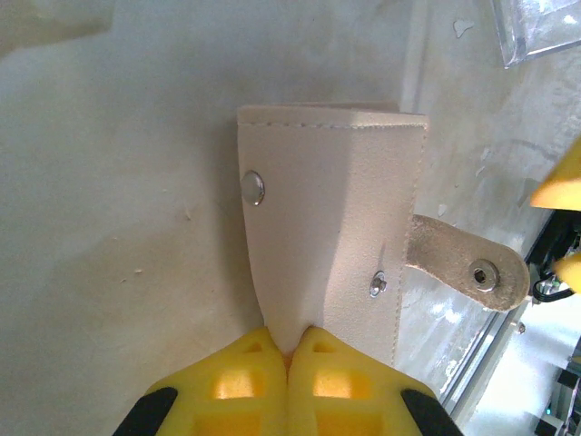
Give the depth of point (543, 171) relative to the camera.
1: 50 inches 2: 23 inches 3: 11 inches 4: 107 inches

3

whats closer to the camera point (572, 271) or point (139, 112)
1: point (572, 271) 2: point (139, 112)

2

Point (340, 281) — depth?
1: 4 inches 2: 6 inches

1

